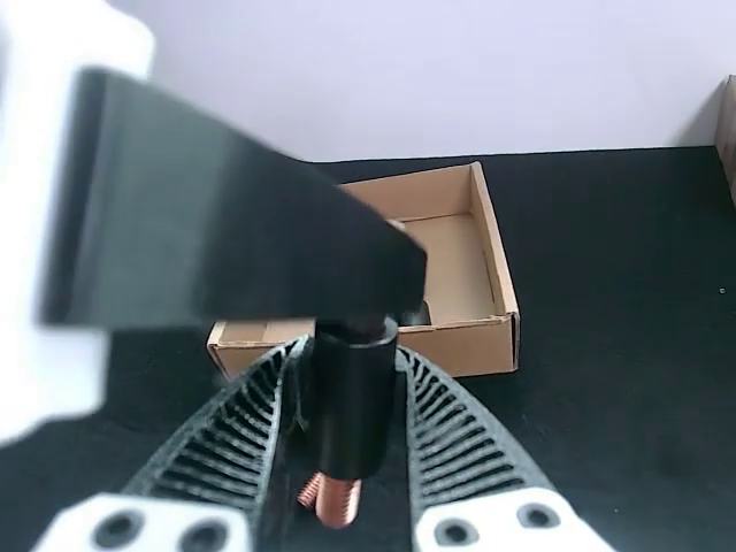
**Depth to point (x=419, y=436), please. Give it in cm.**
10

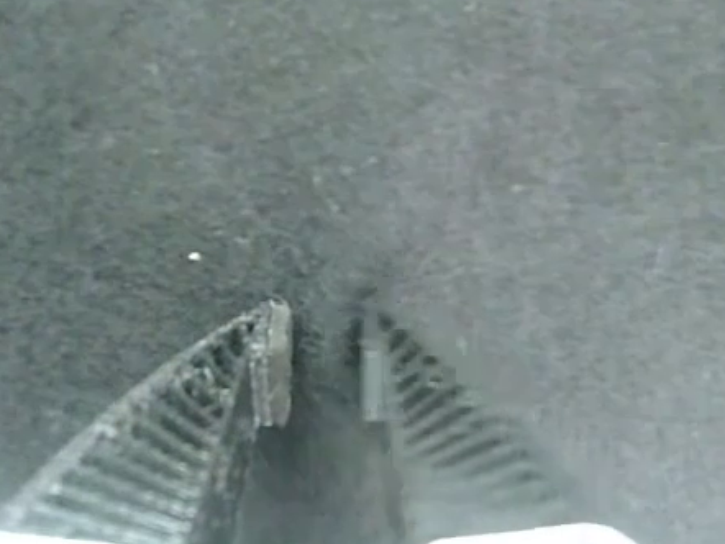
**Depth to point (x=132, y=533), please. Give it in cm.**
8

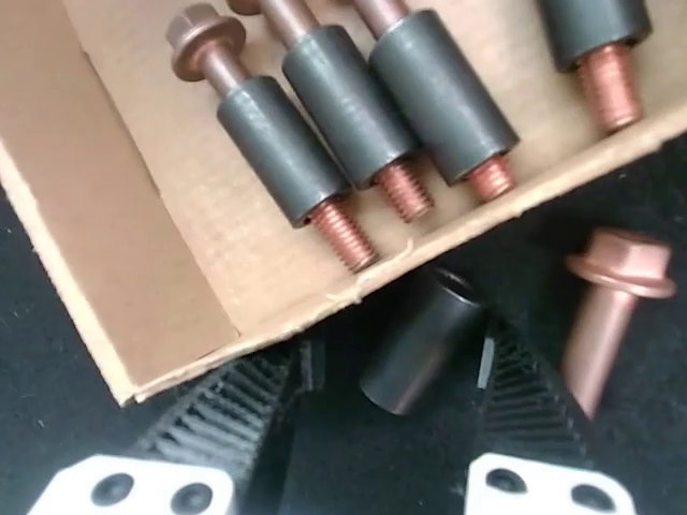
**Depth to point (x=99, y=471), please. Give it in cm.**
8

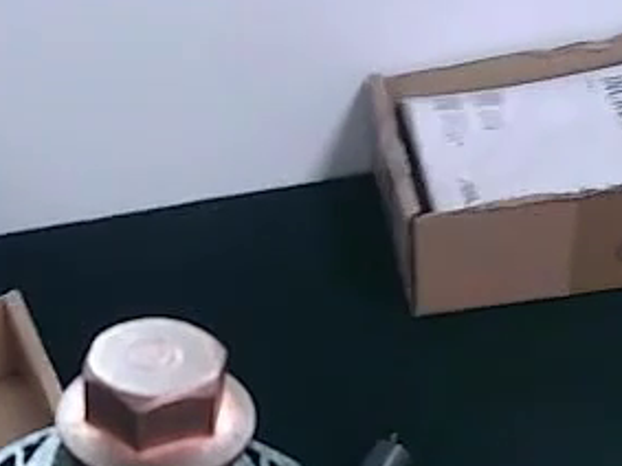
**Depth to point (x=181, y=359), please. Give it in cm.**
12

